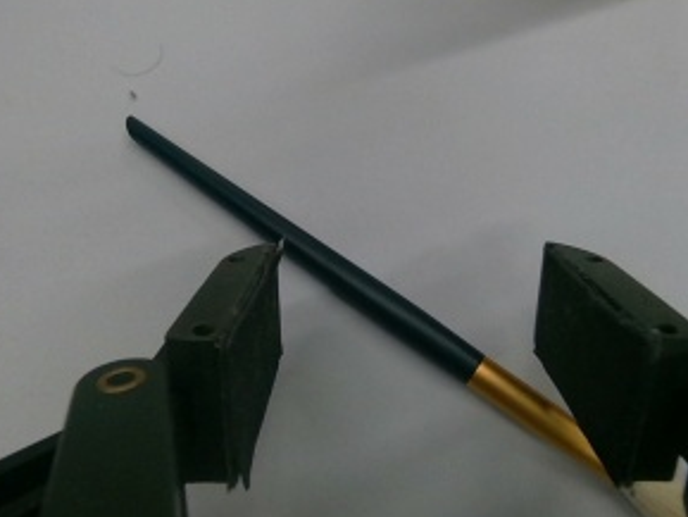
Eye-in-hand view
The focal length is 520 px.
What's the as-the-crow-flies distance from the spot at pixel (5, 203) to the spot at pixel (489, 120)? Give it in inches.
Best guess: 5.2 in.
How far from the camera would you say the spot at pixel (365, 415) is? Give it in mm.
About 113 mm.
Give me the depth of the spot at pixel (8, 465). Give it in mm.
Close to 63 mm.
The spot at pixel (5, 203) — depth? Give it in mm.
137 mm or so.
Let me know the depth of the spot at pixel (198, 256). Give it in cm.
I'd estimate 12.9 cm.
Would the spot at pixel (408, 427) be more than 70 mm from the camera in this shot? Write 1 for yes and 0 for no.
1
